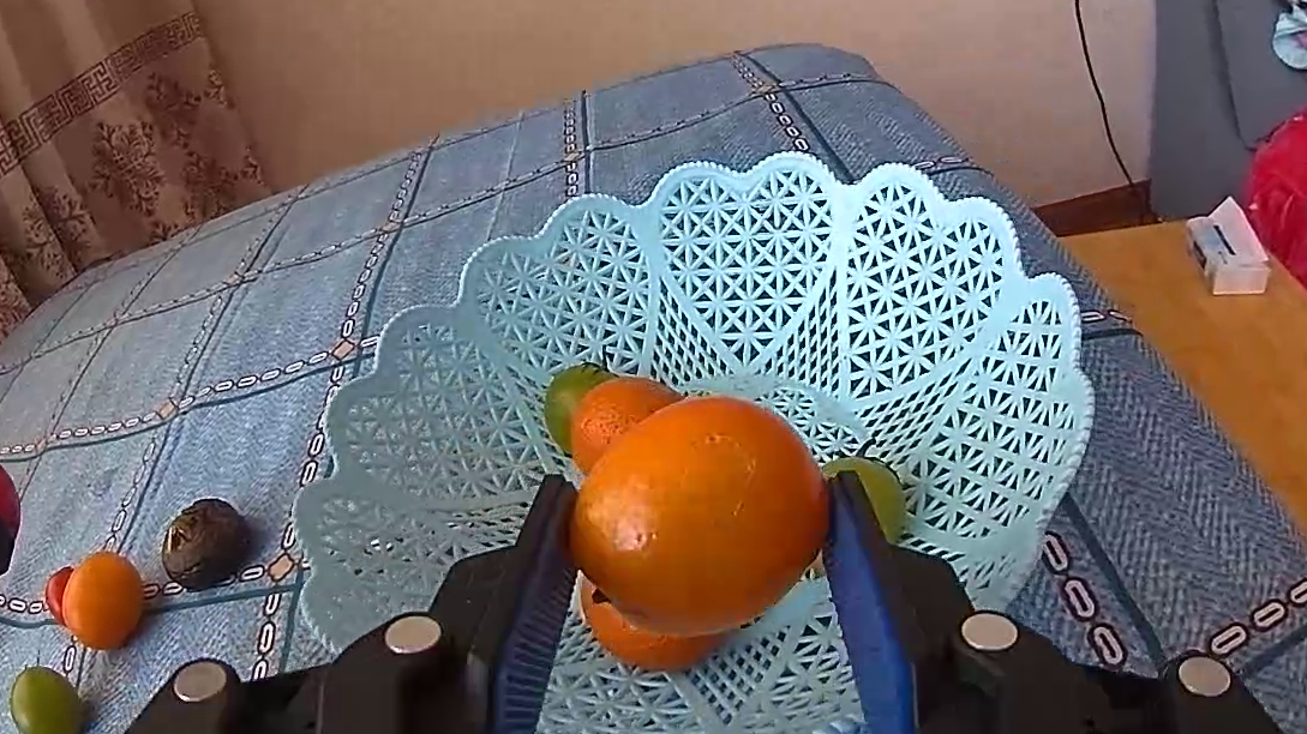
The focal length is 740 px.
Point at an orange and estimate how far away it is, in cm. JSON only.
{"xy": [703, 511], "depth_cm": 10.4}
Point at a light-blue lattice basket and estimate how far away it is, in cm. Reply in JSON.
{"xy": [883, 311], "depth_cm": 23.8}
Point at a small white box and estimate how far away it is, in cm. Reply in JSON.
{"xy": [1230, 252], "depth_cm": 82.5}
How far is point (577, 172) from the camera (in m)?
0.425
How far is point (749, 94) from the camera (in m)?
0.451
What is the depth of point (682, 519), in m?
0.104
